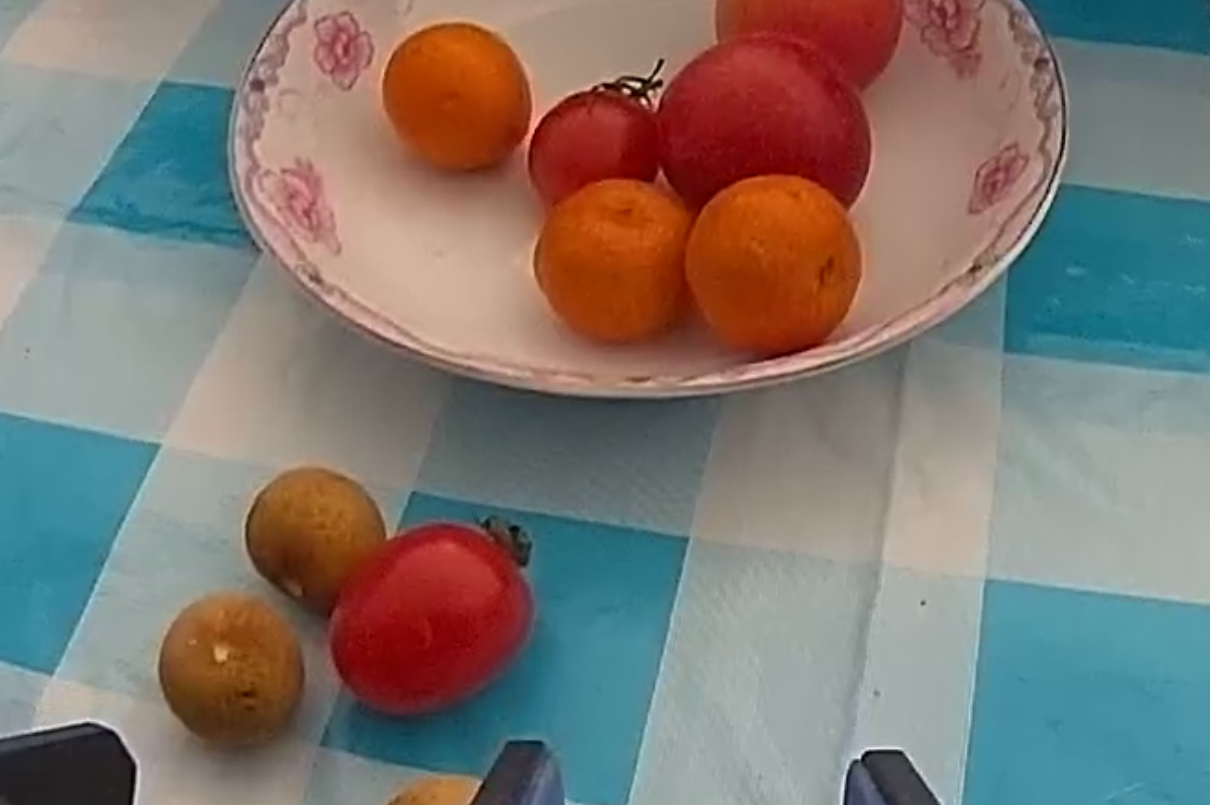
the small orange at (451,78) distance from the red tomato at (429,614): 5 in
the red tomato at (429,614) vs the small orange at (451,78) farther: the small orange
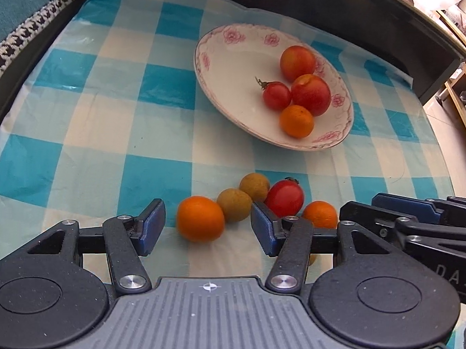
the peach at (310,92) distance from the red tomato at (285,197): 4 in
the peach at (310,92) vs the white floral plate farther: the white floral plate
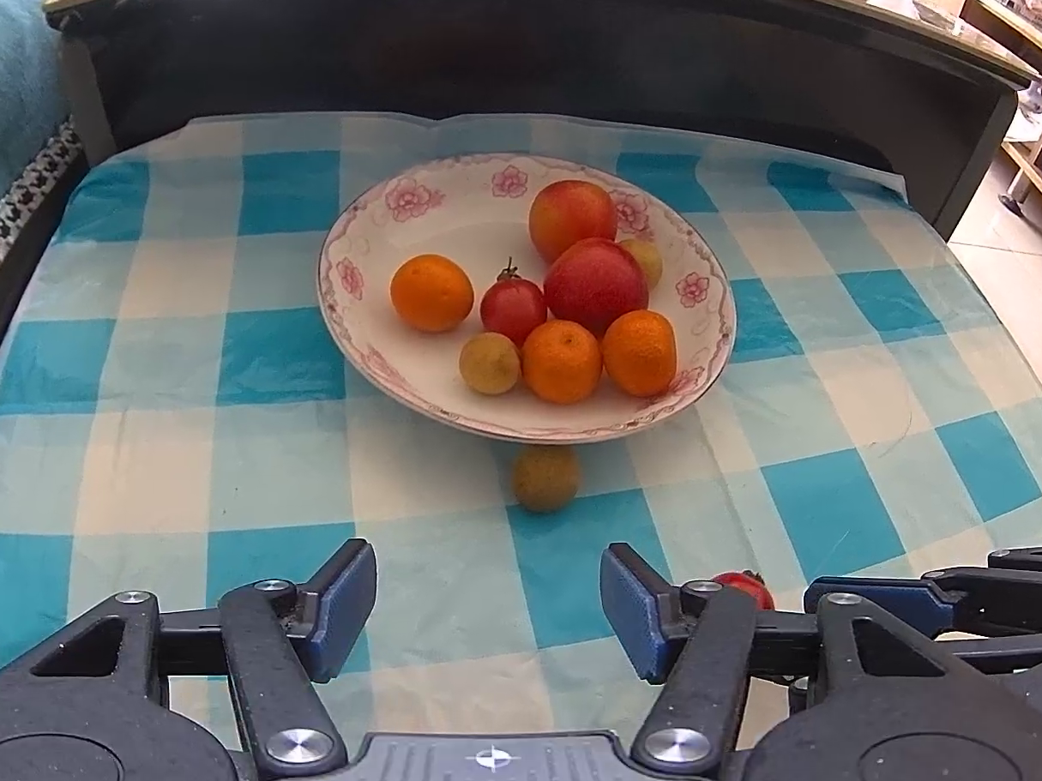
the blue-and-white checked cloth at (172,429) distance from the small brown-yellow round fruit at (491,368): 5 in
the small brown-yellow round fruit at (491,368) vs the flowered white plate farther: the flowered white plate
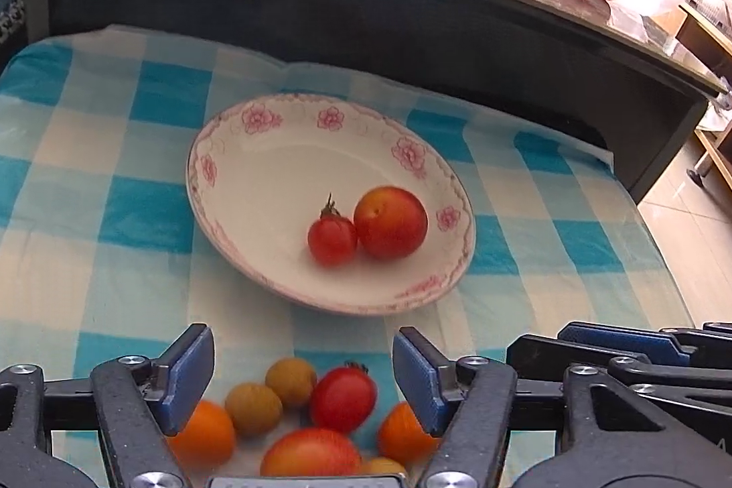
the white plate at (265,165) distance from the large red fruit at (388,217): 4 in
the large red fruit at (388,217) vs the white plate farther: the white plate
